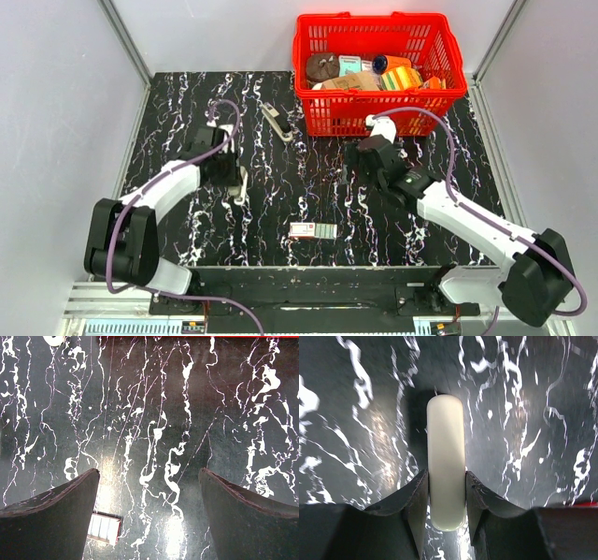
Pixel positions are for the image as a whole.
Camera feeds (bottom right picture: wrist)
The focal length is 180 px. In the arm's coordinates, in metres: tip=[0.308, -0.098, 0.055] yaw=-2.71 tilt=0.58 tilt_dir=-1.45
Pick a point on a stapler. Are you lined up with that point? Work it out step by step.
Stapler: pixel (445, 438)
Spot straight below the gripper: (446, 473)
Error right in the image ≈ -0.002 m
Error up in the image ≈ 0.031 m
Image right, in the arm's axes = (cos(yaw), sin(yaw)) = (cos(-2.71), sin(-2.71)) = (-0.908, -0.418)
Image up, in the arm's axes = (-sin(yaw), cos(yaw)) = (0.418, -0.908)
Move = error right × image right + error up × image up = -0.002 × (-0.908, -0.418) + 0.031 × (0.418, -0.908) = (0.015, -0.027) m
Goal = tip + move = (0.308, -0.098) + (0.015, -0.027) = (0.323, -0.125) m
Length of the move = √(0.015² + (-0.027)²) = 0.031 m
Lined up (within 0.02 m)? 0.031 ≥ 0.02, so no
